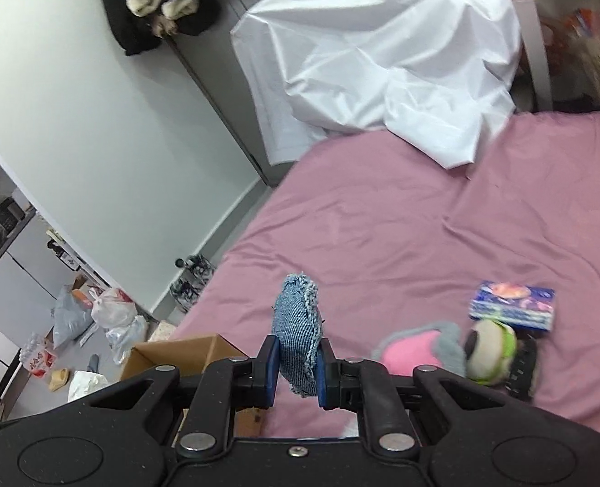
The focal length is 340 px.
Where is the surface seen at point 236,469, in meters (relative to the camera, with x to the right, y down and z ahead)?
(-0.011, 0.038, 0.048)

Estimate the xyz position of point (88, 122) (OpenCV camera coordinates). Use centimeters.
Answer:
(-83.4, -49.2, 109.7)

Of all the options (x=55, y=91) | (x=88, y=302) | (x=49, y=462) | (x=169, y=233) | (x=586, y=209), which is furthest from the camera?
(x=88, y=302)

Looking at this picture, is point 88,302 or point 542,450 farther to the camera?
point 88,302

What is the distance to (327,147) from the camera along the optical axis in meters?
0.67

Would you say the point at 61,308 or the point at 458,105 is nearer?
the point at 458,105

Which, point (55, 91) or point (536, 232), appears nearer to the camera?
point (536, 232)

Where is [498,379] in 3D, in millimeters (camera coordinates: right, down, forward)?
(135, 90, 189)

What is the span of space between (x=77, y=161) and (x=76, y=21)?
62.7 centimetres

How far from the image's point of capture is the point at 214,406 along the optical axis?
0.221ft

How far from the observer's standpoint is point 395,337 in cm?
23.0

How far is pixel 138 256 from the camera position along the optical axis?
1.31m

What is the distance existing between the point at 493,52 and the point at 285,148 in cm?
56.6

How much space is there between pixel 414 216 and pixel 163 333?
1173 millimetres

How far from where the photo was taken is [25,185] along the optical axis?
93.7cm

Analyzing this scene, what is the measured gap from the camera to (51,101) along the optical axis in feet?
3.16

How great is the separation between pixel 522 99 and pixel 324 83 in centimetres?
40.2

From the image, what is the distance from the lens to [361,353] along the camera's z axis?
30.7 cm

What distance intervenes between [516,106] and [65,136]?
4.625ft

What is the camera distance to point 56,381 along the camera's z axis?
1420 millimetres

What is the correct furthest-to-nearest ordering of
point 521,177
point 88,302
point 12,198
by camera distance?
point 12,198 > point 88,302 > point 521,177

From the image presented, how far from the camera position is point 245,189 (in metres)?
1.70

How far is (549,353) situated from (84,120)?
147.9cm
